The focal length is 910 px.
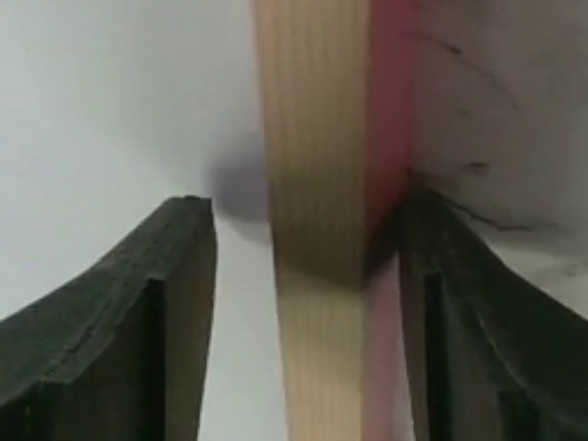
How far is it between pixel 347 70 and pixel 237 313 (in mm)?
97

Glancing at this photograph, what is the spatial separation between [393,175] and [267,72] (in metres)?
0.030

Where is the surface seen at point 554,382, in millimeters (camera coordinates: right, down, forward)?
(21, 13, 75)

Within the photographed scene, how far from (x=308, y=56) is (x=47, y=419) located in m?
0.059

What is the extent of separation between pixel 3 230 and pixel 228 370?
0.200 feet

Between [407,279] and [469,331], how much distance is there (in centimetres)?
4.1

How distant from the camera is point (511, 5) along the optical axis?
4.55 inches

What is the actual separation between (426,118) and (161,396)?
0.060m

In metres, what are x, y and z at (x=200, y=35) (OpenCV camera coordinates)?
(-0.015, -0.030, 0.142)

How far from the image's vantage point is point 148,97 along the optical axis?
158 millimetres

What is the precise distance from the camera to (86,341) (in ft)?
0.295

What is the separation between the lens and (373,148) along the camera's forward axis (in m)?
0.122

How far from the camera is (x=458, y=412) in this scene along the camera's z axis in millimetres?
74

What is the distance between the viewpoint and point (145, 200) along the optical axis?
0.595 ft

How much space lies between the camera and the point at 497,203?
5.61 inches

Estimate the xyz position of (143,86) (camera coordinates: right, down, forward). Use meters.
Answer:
(-0.026, -0.024, 0.157)

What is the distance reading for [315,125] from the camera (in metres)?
0.119

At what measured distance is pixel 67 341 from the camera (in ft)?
0.296
